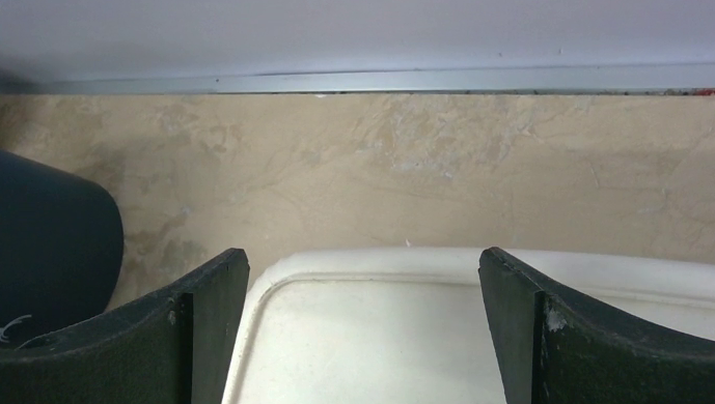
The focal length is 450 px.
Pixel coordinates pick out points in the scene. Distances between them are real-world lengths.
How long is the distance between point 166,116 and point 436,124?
336 mm

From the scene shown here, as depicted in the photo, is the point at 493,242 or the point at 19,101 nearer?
the point at 493,242

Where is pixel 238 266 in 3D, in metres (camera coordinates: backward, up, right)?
(-0.140, -0.020, -0.037)

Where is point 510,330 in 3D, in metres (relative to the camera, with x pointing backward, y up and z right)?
(-0.118, -0.034, 0.041)

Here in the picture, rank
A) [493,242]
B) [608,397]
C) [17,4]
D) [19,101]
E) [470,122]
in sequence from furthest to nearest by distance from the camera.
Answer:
[19,101], [17,4], [470,122], [493,242], [608,397]

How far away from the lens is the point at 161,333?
0.289 feet

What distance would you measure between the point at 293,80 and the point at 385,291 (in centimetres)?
36.0

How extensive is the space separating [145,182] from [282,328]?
0.403 metres

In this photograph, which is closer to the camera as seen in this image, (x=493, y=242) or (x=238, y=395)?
(x=238, y=395)

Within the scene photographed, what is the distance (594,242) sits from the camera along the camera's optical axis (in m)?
0.337

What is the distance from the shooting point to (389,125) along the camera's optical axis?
16.95 inches

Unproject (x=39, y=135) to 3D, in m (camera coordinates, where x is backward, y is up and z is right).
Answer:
(-0.636, 0.094, -0.448)

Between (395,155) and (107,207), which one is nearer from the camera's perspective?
(395,155)

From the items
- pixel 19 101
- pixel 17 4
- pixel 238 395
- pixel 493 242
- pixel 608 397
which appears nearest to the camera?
pixel 608 397

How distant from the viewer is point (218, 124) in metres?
0.514

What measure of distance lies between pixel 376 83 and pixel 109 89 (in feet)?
1.265

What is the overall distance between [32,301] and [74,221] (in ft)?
0.286

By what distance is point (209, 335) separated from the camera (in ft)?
0.373

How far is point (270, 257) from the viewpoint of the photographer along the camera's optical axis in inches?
17.38

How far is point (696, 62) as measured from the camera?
1.159 feet

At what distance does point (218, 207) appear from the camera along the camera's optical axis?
0.482 metres

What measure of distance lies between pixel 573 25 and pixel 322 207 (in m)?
0.263

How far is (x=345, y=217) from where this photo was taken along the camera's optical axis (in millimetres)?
423
